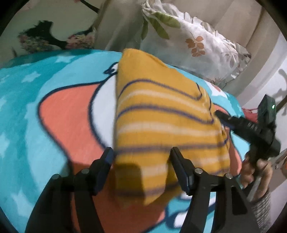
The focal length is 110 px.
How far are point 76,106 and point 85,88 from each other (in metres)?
0.04

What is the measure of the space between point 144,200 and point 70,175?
0.10 meters

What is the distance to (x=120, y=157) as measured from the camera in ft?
0.34

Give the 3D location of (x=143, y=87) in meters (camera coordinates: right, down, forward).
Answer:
(0.003, -0.041, 0.134)

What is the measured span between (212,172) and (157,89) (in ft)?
0.45

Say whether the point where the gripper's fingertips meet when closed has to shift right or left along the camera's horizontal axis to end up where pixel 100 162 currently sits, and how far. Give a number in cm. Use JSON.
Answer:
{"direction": "left", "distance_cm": 3.4}

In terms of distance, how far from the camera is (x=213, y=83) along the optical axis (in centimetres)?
40.9

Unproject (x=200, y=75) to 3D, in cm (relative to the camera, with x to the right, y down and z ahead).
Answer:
(23.2, -17.4, 36.1)

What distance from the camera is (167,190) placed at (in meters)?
0.10

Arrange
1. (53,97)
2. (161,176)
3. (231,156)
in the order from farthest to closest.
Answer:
(231,156), (53,97), (161,176)

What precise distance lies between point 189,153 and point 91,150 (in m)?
0.12

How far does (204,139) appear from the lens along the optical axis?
0.14m

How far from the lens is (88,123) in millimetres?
149

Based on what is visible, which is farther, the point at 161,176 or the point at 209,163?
the point at 209,163

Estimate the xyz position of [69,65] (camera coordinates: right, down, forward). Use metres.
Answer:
(-0.172, -0.130, 0.196)

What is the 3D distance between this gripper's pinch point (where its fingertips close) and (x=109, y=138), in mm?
49

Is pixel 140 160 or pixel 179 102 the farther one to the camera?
pixel 179 102

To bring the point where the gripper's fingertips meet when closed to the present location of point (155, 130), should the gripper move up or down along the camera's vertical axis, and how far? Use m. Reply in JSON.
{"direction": "up", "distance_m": 0.024}

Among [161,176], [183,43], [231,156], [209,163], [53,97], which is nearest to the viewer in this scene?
[161,176]

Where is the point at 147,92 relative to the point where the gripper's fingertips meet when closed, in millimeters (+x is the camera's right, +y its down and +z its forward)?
(7, -68, 0)

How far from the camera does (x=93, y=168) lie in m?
0.07

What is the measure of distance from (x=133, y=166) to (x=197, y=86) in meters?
0.21

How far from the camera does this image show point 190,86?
0.636 feet

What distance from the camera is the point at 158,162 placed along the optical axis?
101 mm

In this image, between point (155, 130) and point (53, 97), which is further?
point (53, 97)

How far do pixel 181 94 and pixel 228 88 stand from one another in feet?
1.70

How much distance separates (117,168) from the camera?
102 mm
